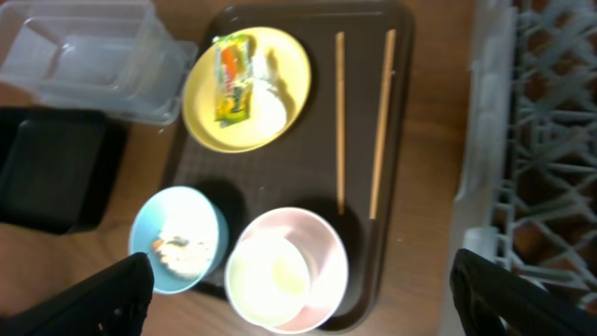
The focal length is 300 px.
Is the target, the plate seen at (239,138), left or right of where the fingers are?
left
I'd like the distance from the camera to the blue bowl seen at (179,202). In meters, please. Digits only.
0.377
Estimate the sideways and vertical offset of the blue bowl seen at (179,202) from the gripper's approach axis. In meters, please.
left by 0.147; down by 0.126
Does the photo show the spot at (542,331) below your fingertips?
yes
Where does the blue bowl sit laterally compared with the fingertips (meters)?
left by 0.147
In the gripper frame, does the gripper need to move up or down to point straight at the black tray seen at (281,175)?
down
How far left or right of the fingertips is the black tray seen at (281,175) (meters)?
left by 0.020
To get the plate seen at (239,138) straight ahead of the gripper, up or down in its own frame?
down
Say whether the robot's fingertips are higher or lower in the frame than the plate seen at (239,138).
lower
